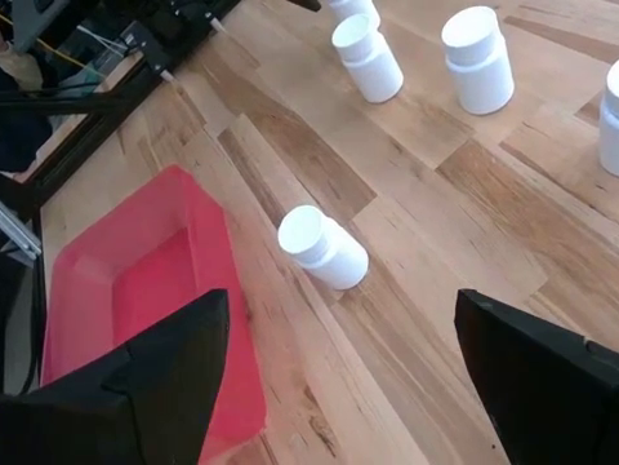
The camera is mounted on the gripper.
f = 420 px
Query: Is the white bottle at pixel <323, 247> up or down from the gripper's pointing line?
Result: down
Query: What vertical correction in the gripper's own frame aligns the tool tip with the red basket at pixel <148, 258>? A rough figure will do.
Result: 14cm down
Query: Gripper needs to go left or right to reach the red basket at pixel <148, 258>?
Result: left
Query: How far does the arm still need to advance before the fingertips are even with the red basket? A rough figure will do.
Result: 33cm
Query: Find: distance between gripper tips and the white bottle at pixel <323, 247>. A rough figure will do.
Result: 17cm
